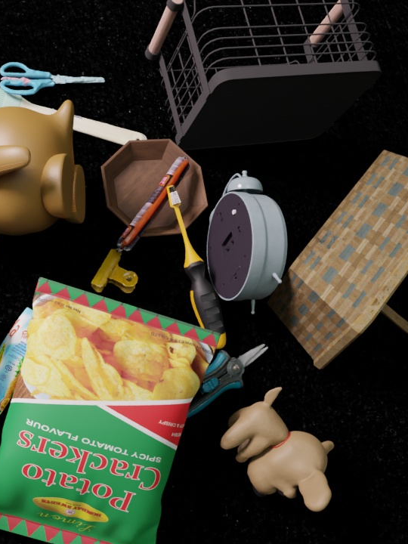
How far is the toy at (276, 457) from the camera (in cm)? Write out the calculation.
Edge pixels: (238, 410), (327, 505)
True size ≈ 14.0 cm
Size in pixels = √((327 - 238)² + (505 - 410)²) = 130 px
Focal length ≈ 690 px
Depth = focal length · true size / size in pixels = 690 · 14.0 / 130 = 74.3 cm
